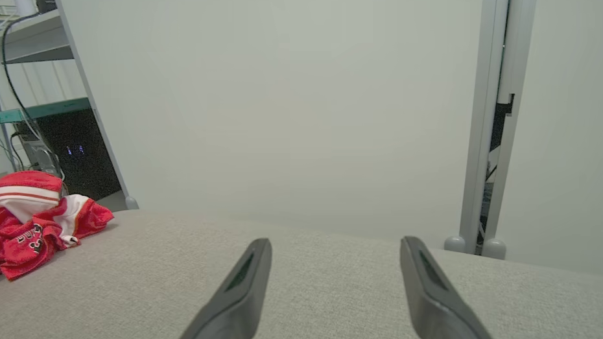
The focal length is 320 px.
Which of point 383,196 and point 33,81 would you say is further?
point 33,81

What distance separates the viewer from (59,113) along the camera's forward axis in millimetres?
1409

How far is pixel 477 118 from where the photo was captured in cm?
50.4

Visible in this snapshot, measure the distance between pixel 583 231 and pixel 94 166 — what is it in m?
1.811

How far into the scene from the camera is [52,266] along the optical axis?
15.47 inches

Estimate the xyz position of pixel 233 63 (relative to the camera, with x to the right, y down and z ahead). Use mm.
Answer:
(-136, -216, 687)

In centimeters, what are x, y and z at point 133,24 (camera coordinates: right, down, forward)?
(-37.6, -32.5, 77.6)

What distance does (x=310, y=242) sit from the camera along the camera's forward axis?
0.380 m

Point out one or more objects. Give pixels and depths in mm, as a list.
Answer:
- pale partition wall [305, 90]: 632 mm

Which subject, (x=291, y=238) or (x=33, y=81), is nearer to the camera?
(x=291, y=238)

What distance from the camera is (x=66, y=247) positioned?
1.440 ft

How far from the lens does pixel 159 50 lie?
30.22 inches

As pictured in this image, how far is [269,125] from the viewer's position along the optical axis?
0.699 metres

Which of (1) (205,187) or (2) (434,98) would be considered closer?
(2) (434,98)

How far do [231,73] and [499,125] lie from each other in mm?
520

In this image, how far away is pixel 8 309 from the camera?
1.049ft

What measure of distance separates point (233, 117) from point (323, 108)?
220 millimetres

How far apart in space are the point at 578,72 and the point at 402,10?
26.9 cm
